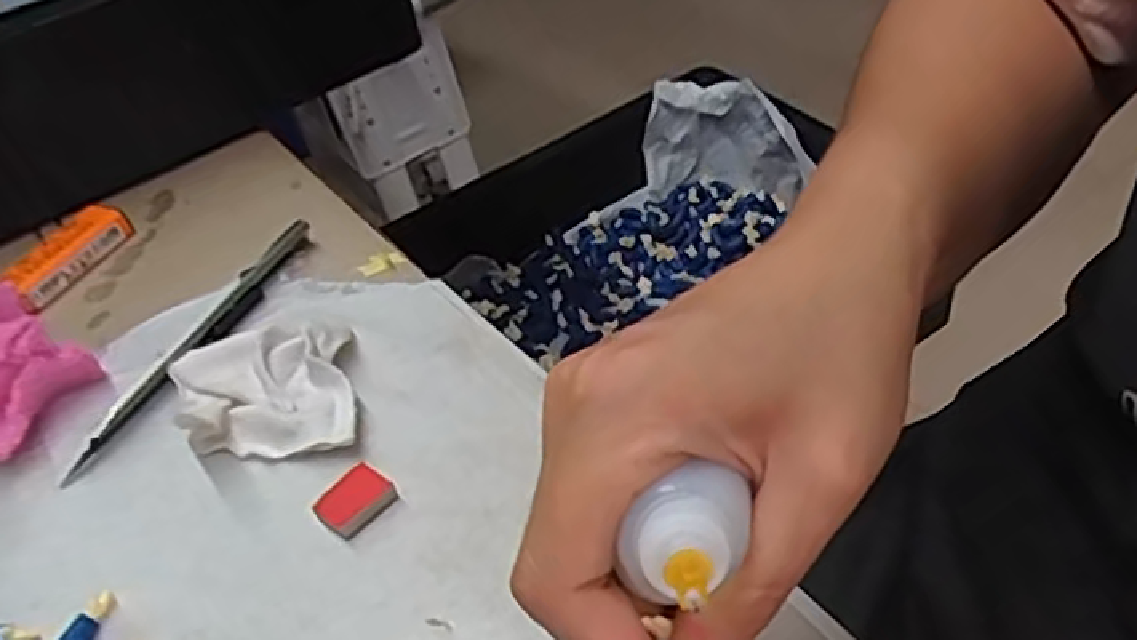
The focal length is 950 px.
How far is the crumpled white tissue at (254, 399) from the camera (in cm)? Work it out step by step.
Endpoints: (177, 393), (356, 393)
Actual size ≈ 6.2 cm
Size in pixels = 356 - 177 = 179 px
Distance from the camera = focal length * actual size / size in pixels = 950 * 6.2 / 179 = 32.9 cm
